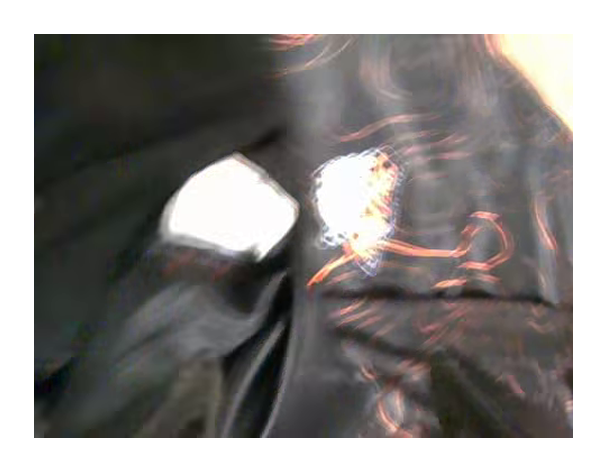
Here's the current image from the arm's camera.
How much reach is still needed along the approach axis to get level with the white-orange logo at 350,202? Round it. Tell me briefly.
About 13 cm along the axis.
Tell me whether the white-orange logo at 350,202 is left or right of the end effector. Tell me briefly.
Right!
